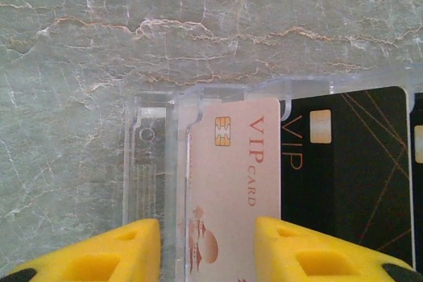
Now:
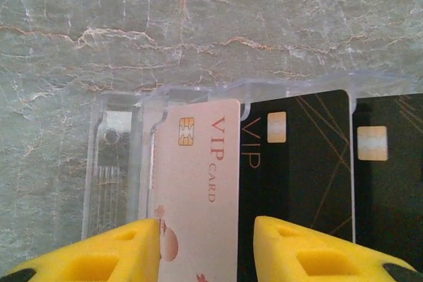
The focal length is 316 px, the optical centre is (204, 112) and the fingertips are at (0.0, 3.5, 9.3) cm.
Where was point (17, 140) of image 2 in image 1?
[79, 129]
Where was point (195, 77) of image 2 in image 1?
[251, 69]
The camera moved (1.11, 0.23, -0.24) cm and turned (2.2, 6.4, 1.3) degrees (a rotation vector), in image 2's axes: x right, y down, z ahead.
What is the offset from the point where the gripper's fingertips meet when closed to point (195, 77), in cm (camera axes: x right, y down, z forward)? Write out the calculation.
In image 1: (251, 69)
Lens distortion: small
Corrected for the turn = (251, 69) rotated by (-2.2, -6.4, -1.3) degrees = (214, 81)
Shift in x = 214 − 195 = 19 px
Pixels from centre = 214 − 204 = 10 px
Depth = (focal length × move right − pixels from centre × move ahead) ÷ shift = (316 × 1.11 − 10 × (-0.24)) ÷ 19 = (350.76 − (-2.4)) ÷ 19 = 353.16 ÷ 19 = 18.6 cm
Right of the camera = (x − centre x) × depth ÷ focal length = (195 − 204) × 18.6 ÷ 316 = -0.5 cm
Down from the camera = (y − centre y) × depth ÷ focal length = (77 − 112) × 18.6 ÷ 316 = -2.1 cm
Offset = (right, down, depth) − fingertips = (-0.5, -2.1, 18.6) − (0.0, 3.5, 9.3) = (-0.5, -5.6, 9.3) cm
If I closed now, would that point be between the fingertips? no
